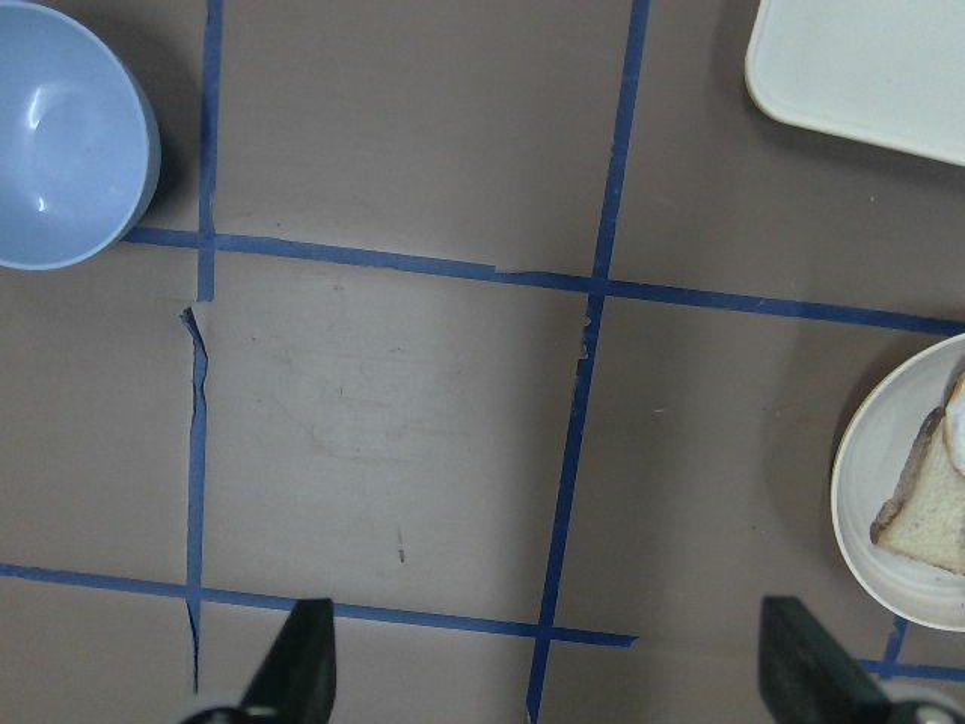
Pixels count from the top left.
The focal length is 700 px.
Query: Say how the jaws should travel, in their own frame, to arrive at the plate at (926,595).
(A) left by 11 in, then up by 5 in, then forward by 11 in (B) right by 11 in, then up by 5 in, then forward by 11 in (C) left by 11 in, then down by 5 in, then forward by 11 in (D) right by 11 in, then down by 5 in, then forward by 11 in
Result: D
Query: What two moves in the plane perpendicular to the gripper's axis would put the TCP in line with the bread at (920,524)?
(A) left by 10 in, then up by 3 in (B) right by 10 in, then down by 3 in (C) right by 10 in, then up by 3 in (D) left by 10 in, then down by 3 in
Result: B
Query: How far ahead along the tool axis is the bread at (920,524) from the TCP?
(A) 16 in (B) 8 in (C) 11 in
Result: C
